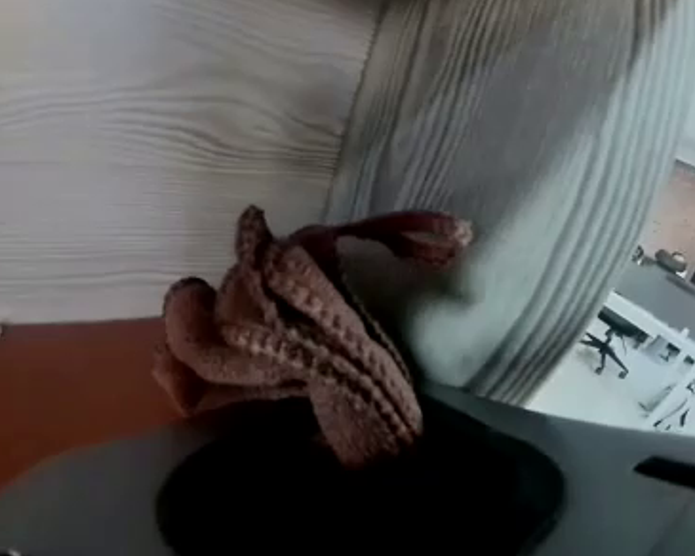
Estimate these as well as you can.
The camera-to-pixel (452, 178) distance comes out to 3.4 inches.
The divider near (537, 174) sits 2.5 inches from the camera.
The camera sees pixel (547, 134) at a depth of 2.3 inches.
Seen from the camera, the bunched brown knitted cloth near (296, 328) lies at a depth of 2.6 inches.
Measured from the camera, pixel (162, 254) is 5.0 inches away.
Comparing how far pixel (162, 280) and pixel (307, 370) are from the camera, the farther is pixel (162, 280).
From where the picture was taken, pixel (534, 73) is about 2.3 inches away.
